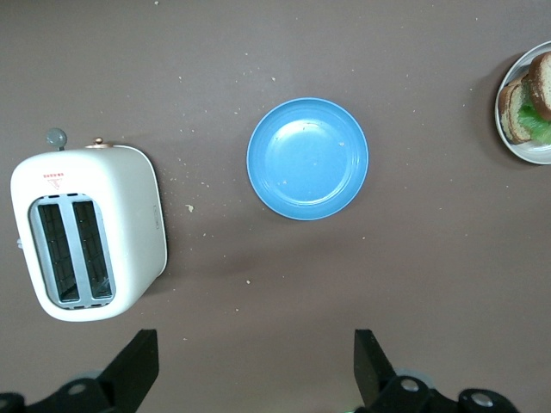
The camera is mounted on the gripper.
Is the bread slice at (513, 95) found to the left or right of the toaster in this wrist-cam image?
right
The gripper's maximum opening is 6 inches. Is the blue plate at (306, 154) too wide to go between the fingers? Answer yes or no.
yes
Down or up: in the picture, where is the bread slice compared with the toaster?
up
